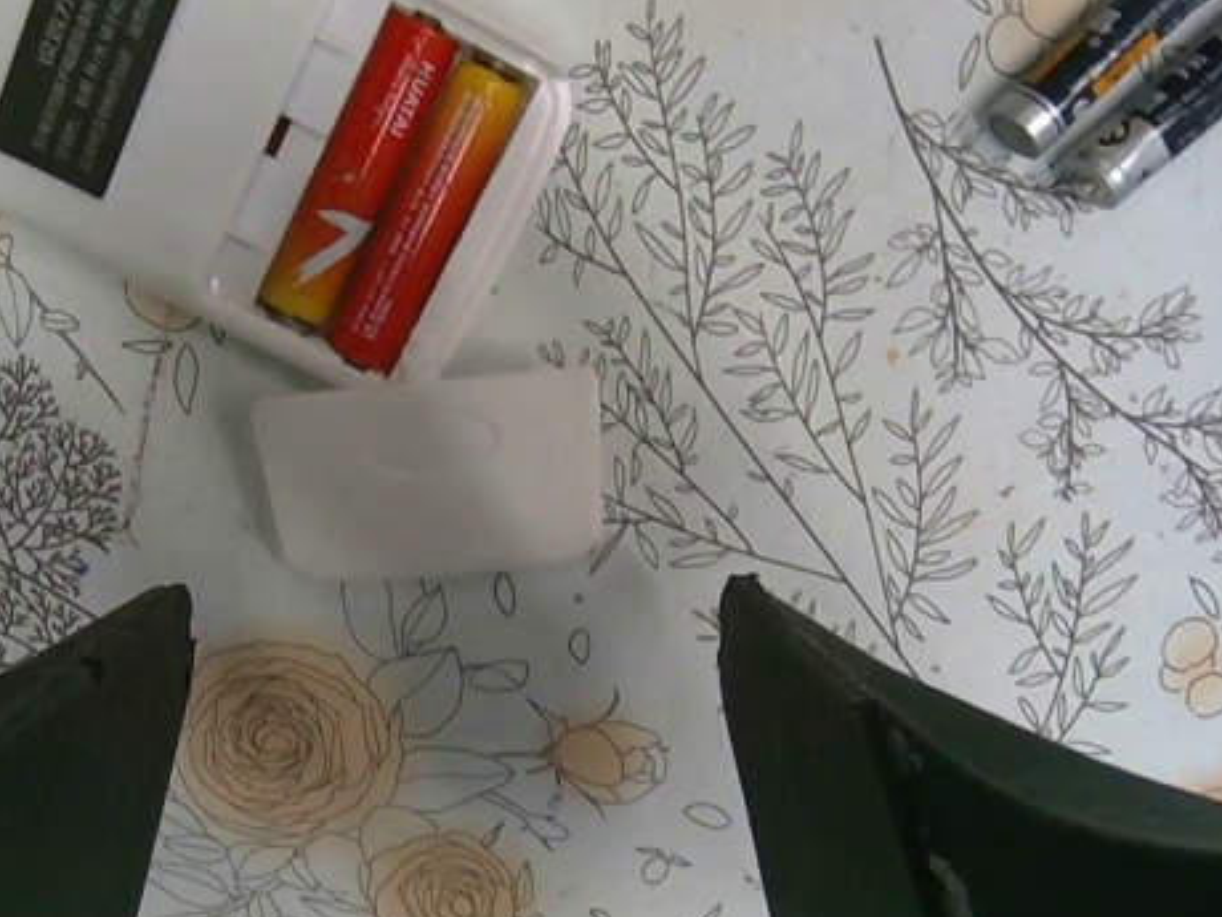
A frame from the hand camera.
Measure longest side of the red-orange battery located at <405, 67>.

Roughly 0.044 m.

